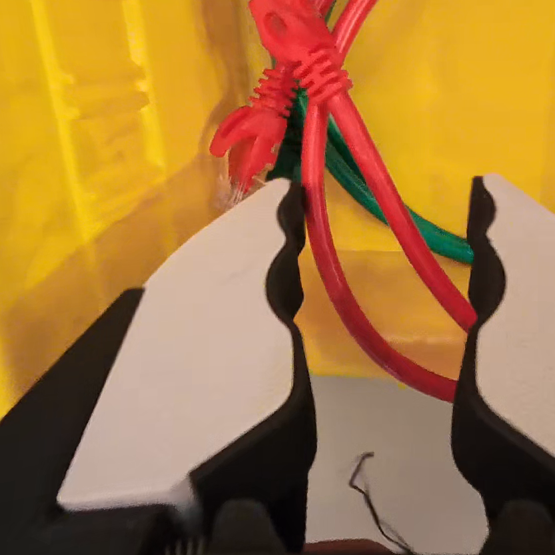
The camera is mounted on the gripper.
Measure how much further back the spot at (138, 10) is relative to the yellow bin @ (38, 2).
1: 0.04 metres
2: 0.02 metres
=> 2
For this image, determine the depth of the spot at (243, 220).
1: 0.05 metres
2: 0.11 metres
3: 0.24 metres
=> 2
Out of the spot at (52, 5) and the spot at (362, 458), which one is the farther away?
1: the spot at (362, 458)
2: the spot at (52, 5)
=> 1
closer one? the spot at (375, 14) / the spot at (42, 138)
1: the spot at (375, 14)
2: the spot at (42, 138)
=> 2
The spot at (126, 219) is how far from the camera?
1: 0.08 metres
2: 0.13 metres
=> 2
